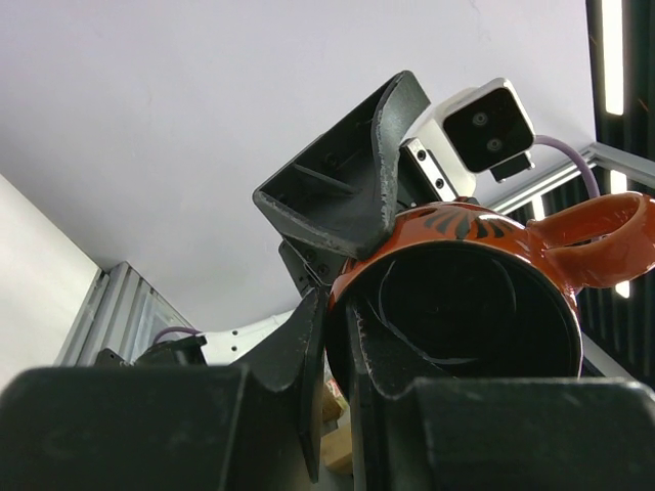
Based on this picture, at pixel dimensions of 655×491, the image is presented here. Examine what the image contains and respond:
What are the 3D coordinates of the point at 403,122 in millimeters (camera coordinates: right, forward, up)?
(34, 189, 59)

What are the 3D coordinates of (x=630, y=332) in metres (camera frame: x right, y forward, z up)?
(2.416, 3.202, -0.704)

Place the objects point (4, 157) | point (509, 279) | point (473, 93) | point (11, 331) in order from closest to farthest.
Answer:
point (509, 279) < point (473, 93) < point (11, 331) < point (4, 157)

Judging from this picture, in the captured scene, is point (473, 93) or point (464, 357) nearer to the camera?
point (464, 357)

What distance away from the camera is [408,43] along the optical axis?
2.093 feet

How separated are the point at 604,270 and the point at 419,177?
0.434 feet

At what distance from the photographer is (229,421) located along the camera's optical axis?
0.039 m

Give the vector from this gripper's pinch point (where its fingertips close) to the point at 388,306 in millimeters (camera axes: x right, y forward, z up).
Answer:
(20, 1, -3)

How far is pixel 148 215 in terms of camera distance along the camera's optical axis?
690 millimetres

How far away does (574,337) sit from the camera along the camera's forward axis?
0.116 meters

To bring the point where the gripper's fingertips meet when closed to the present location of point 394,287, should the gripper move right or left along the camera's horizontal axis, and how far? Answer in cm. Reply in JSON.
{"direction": "right", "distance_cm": 2.2}

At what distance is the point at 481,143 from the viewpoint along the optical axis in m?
0.241

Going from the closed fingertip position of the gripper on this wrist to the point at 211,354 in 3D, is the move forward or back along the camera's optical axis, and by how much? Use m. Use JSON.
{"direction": "forward", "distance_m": 0.321}

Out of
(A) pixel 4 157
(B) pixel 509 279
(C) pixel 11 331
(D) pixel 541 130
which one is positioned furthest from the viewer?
(D) pixel 541 130

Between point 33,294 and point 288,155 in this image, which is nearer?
point 33,294

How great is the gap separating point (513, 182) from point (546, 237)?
0.773 metres

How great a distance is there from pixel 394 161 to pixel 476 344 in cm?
7.9

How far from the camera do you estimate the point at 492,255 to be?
0.110 metres

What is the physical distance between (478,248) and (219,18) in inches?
23.28

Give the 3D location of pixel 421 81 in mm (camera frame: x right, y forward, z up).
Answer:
(150, 676, 280)

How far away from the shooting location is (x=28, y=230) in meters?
0.535

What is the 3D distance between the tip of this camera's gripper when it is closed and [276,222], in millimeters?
44

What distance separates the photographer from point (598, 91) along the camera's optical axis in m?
2.183

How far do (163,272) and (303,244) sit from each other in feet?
2.099

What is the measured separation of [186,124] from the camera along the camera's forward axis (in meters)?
0.626

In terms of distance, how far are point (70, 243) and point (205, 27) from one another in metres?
0.380

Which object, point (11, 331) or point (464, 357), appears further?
point (11, 331)
